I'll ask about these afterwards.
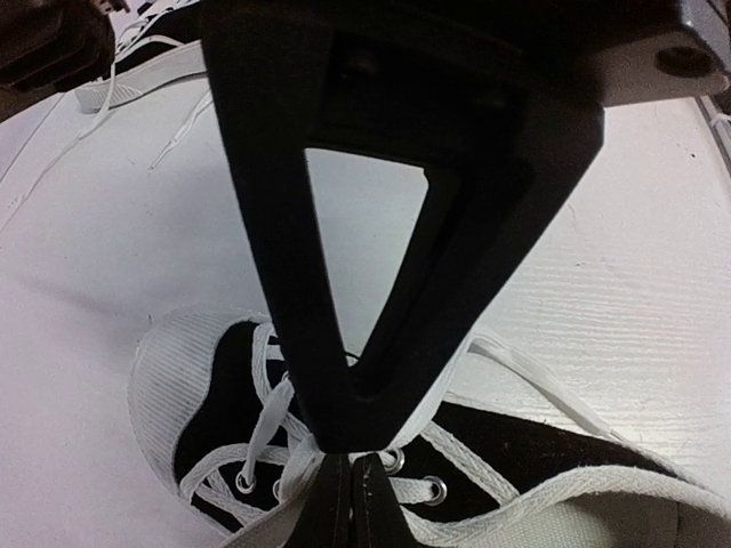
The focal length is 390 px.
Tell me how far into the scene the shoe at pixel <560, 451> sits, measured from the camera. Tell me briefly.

0.084 m.

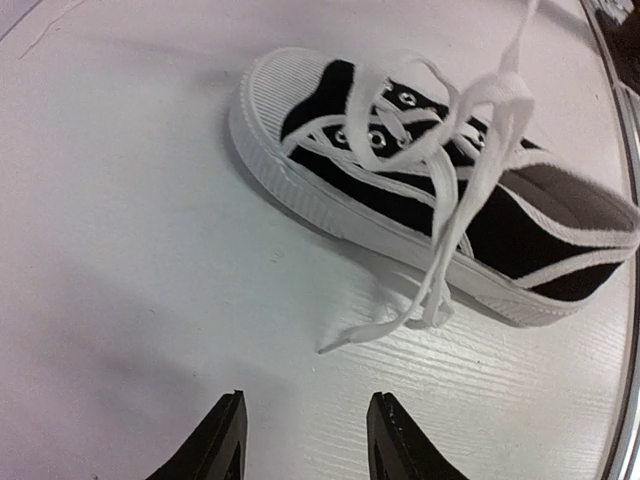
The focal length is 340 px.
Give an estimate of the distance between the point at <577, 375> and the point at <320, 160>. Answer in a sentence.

It's about 0.222 m.

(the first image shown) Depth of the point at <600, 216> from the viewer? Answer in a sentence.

It's 0.192 m away.

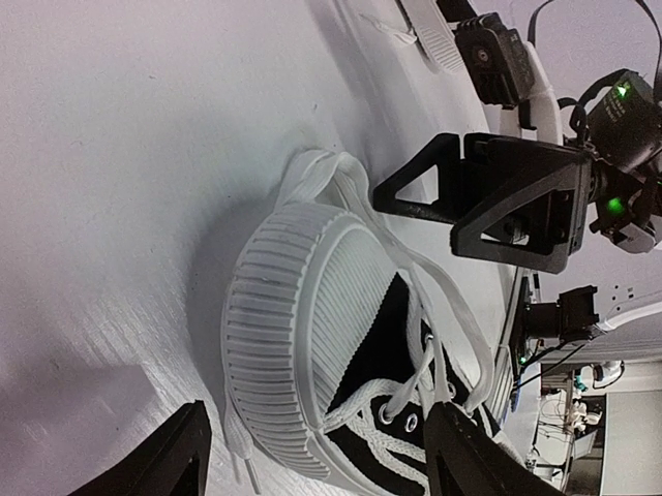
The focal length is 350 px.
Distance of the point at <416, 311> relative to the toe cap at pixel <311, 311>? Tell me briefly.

Roughly 0.060 m.

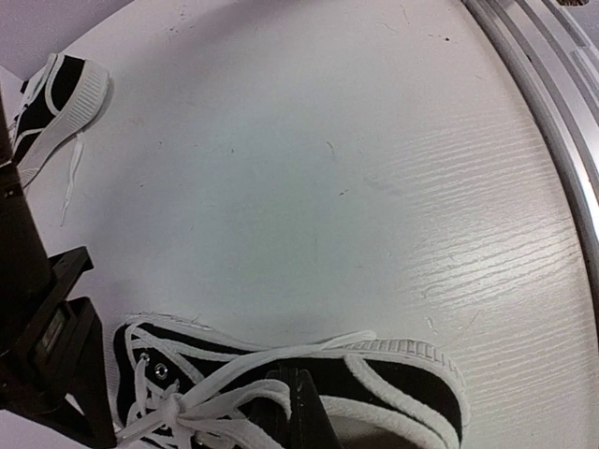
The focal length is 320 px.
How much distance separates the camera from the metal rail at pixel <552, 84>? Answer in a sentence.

That's 0.159 m.

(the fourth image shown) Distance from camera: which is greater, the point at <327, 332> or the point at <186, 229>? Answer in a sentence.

The farther one is the point at <186, 229>.

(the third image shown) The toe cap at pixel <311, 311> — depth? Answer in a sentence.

Its depth is about 0.108 m.

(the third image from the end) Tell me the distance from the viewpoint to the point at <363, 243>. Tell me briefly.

Around 0.178 m.

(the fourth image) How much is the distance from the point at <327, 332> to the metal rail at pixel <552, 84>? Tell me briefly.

Close to 0.231 m.

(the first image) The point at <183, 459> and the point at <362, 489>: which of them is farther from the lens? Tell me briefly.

the point at <183, 459>

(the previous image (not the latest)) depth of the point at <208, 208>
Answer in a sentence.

It's roughly 0.129 m from the lens.

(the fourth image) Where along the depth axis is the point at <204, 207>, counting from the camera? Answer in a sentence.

The camera is 0.226 m from the point at <204, 207>.

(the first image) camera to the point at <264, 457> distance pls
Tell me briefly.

0.115 m or so.

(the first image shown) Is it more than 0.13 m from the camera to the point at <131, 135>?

Yes

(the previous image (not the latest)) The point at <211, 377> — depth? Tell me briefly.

Depth: 0.120 m.

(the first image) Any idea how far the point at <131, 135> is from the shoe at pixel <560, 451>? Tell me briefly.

Straight line: 0.364 m.

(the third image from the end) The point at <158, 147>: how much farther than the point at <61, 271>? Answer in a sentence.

The gap is 0.031 m.

